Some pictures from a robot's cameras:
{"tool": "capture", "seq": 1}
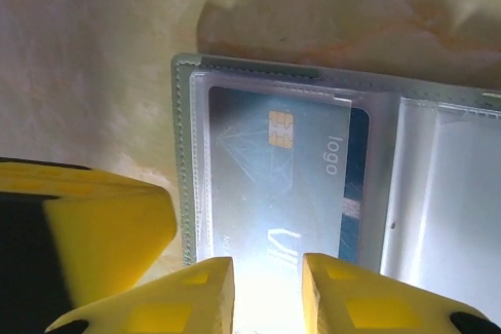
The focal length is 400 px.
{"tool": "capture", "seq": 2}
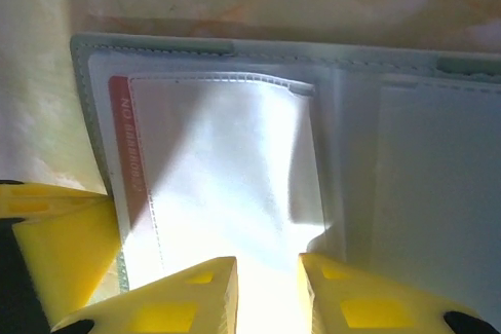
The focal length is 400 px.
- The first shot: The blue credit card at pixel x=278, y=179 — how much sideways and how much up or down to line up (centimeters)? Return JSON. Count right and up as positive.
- {"right_cm": 0.4, "up_cm": 0.1}
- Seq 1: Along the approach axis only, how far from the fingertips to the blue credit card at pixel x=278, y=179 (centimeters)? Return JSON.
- {"result_cm": 3.8}
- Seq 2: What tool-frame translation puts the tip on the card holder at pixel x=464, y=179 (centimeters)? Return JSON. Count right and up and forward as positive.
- {"right_cm": 3.4, "up_cm": 3.3, "forward_cm": -1.0}
